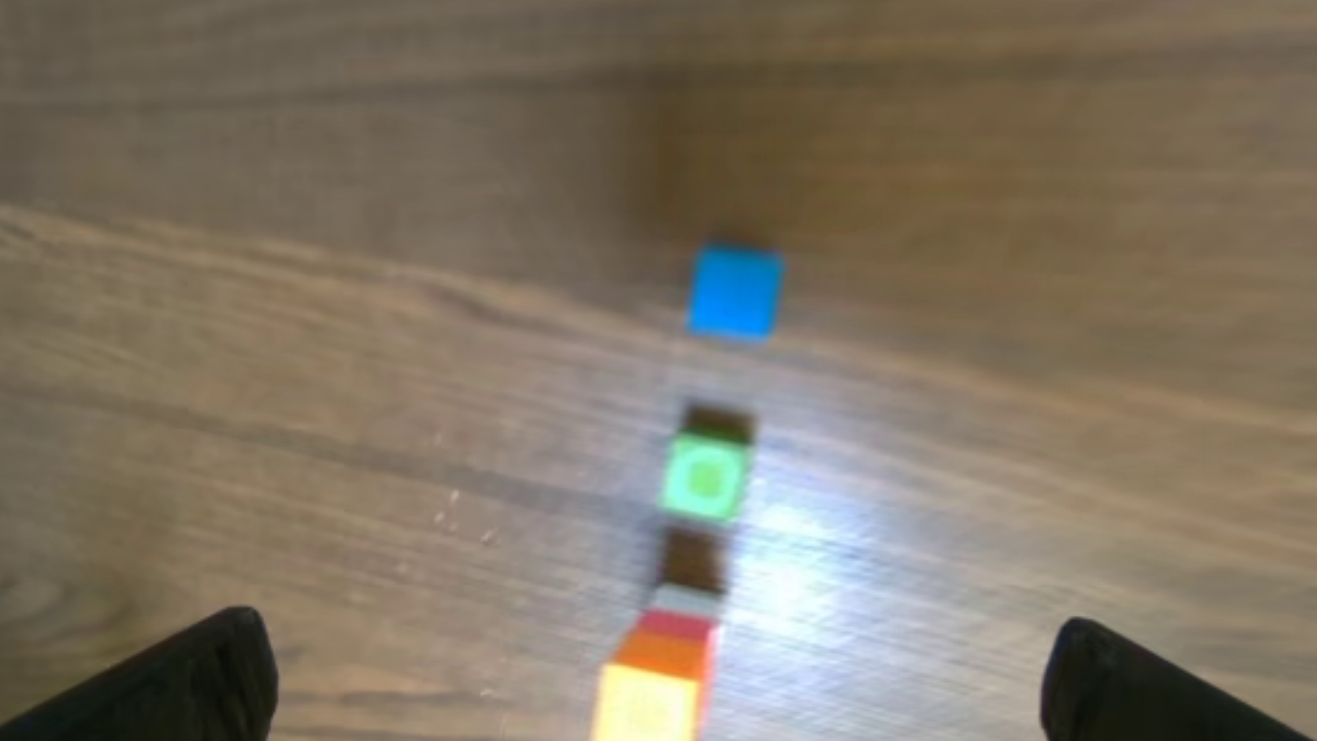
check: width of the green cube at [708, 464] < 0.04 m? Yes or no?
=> Yes
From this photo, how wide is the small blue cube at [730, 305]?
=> Roughly 0.026 m.
